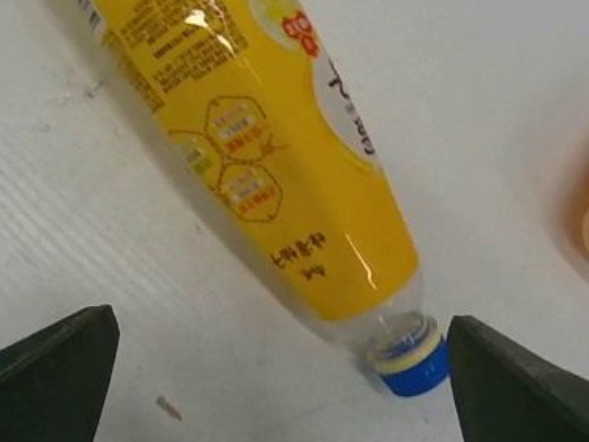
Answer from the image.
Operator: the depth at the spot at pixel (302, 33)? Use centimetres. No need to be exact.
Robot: ~20 cm
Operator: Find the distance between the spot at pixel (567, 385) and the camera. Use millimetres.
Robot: ~96 mm
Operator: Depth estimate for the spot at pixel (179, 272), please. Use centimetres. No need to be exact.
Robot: ~24 cm
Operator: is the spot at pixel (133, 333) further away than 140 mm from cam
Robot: Yes
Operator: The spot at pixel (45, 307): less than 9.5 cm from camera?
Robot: No
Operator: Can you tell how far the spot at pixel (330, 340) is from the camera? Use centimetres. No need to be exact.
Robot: ~26 cm
